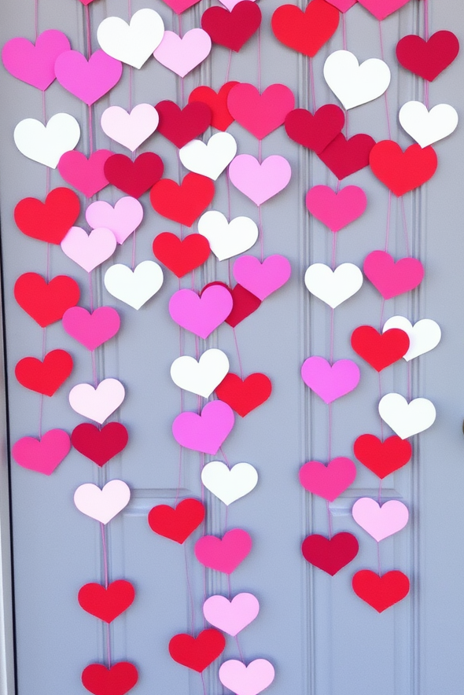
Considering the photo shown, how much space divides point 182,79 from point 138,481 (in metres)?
0.76

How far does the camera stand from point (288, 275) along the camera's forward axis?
1448 millimetres

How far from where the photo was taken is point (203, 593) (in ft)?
5.22

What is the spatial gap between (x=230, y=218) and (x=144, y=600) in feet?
2.50

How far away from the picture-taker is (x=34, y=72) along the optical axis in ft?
4.61

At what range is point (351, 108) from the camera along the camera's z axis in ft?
4.61

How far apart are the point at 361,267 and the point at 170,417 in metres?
0.46

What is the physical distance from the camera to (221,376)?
1488 mm

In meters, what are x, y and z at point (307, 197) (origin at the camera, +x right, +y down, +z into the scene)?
(0.14, -0.27, 1.43)

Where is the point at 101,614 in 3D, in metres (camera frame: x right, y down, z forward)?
(-0.25, 0.51, 1.58)

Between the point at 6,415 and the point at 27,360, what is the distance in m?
0.13

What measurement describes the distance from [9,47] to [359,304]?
789 millimetres

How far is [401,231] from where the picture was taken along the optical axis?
57.1 inches

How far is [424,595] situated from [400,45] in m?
1.03

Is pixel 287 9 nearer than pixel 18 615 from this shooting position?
Yes

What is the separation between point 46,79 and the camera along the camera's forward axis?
1.41m

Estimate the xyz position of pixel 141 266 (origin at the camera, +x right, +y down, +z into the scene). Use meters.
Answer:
(-0.17, -0.15, 1.45)

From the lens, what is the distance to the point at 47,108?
56.4 inches

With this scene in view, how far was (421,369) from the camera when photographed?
1.50 m
